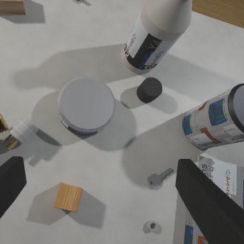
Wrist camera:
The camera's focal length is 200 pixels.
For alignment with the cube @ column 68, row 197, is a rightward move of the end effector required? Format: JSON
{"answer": false}
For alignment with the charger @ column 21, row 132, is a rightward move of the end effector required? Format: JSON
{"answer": false}
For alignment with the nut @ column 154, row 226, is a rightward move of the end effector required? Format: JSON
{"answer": true}
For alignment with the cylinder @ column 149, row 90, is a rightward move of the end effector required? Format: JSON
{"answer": true}
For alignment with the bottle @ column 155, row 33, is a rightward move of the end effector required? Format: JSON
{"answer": true}
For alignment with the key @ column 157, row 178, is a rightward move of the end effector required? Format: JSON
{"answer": true}
